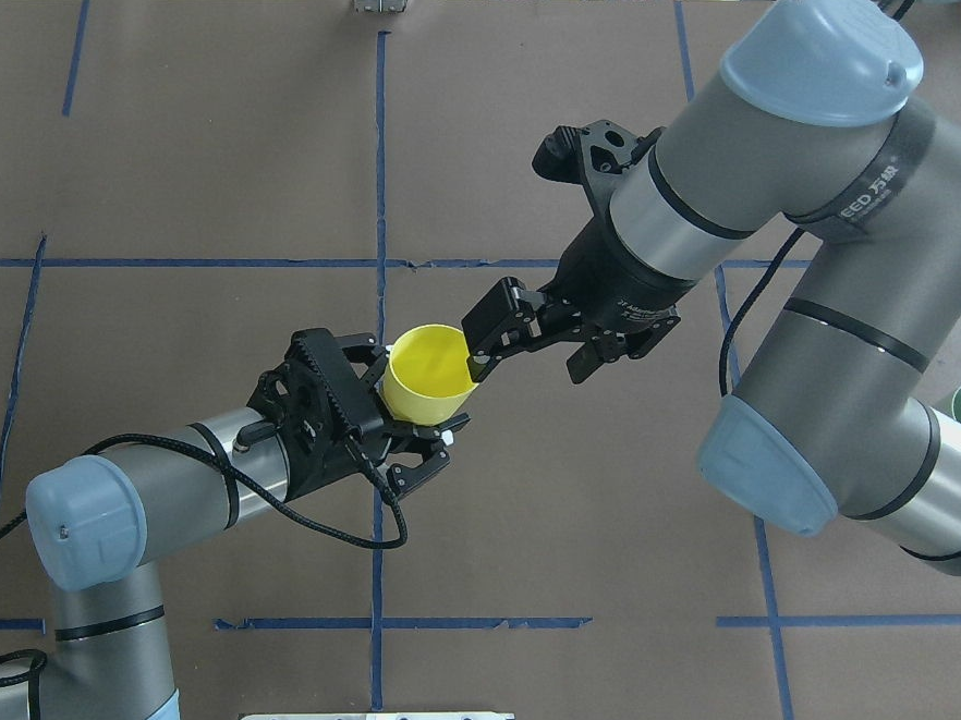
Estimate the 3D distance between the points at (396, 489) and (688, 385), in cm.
43.9
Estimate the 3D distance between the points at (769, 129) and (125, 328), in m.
0.703
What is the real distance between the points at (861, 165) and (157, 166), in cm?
78.9
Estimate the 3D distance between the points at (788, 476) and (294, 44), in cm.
85.9
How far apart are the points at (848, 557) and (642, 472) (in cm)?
22.2
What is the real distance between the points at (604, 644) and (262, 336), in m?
0.484
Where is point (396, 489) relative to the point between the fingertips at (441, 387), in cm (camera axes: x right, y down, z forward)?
-3.9, 7.2, -8.9
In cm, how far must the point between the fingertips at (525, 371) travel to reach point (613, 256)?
16.7
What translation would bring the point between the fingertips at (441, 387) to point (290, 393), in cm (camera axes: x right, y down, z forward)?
-10.8, -0.2, -14.9
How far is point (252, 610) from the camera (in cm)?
76.0
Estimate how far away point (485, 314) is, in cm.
51.7
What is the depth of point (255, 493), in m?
0.503
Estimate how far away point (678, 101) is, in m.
0.982
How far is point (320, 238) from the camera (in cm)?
90.8
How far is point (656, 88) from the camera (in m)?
0.989
